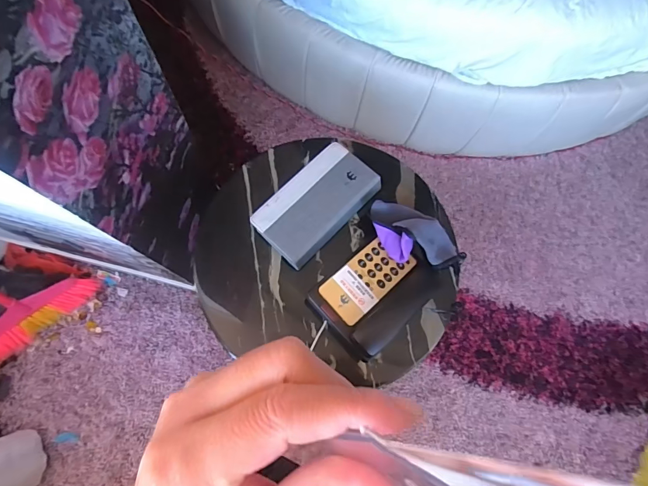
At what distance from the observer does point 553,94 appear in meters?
1.058

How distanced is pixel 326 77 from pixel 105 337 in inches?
39.31

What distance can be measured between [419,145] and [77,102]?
1071mm

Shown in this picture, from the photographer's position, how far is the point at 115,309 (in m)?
1.148

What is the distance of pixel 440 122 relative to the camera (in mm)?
1173

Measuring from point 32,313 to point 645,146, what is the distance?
205.4 cm

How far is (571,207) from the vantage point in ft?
4.413

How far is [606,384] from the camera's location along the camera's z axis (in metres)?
1.163

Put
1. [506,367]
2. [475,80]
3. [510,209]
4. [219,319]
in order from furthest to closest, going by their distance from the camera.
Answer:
[510,209], [506,367], [475,80], [219,319]

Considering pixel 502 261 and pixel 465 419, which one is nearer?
pixel 465 419

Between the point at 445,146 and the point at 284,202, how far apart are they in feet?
2.572

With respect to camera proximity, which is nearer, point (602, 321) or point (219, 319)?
point (219, 319)

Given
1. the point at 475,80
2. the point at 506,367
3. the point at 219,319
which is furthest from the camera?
the point at 506,367

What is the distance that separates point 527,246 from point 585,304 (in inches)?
10.00

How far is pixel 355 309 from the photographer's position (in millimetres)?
643

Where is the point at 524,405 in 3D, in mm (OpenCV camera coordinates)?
(601, 486, 1163)

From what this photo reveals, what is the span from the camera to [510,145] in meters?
1.249

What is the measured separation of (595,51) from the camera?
0.999 meters

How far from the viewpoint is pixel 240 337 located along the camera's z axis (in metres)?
0.675

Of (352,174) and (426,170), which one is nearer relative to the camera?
(352,174)

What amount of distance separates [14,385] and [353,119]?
1253 millimetres

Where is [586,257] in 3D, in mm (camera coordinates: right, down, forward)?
(883, 50, 1303)

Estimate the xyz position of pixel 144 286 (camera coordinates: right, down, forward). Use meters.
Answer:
(-0.543, 0.131, 1.171)
